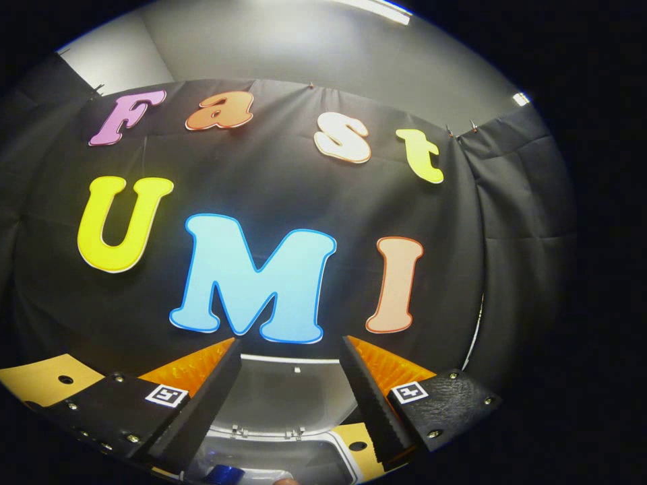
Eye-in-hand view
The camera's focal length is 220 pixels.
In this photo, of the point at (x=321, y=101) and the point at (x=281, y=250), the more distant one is the point at (x=321, y=101).
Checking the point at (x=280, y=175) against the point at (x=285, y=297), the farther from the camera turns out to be the point at (x=280, y=175).
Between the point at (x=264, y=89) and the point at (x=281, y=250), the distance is 67.4 cm.
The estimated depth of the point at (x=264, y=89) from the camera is 57.2 cm.
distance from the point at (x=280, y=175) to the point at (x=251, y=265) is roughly 26.6 cm
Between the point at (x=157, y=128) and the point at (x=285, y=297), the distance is 69.0 cm.
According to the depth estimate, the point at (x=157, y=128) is 42.3 cm from the camera.
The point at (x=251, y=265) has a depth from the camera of 44.4 cm.
